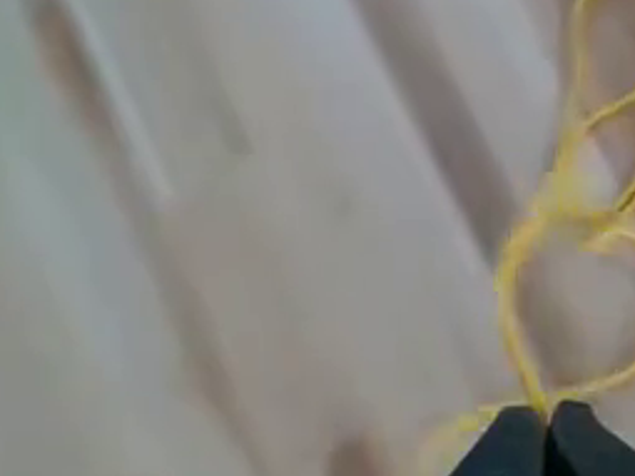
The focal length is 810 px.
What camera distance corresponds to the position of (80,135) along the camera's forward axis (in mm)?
290

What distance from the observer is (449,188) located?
235 millimetres

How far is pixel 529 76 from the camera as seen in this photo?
22.8 cm

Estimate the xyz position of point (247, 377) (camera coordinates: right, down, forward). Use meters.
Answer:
(-0.020, 0.043, 0.256)

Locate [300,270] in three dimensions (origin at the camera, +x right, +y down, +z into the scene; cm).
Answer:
(-0.4, 1.0, 25.2)

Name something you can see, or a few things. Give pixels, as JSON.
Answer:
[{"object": "yellow rubber band", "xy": [618, 178]}]

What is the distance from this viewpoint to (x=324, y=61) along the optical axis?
25.5 centimetres

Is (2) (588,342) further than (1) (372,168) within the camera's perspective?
No

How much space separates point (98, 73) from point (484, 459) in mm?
238

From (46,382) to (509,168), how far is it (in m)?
0.170

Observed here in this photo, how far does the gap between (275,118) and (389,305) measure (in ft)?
0.227

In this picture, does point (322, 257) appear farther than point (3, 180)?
No

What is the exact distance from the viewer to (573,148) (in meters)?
0.220

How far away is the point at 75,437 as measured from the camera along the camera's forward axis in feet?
0.918

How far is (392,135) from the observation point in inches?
9.59

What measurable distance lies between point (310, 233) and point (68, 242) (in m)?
0.087

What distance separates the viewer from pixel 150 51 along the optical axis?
28.1 centimetres

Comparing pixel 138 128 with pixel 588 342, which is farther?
pixel 138 128
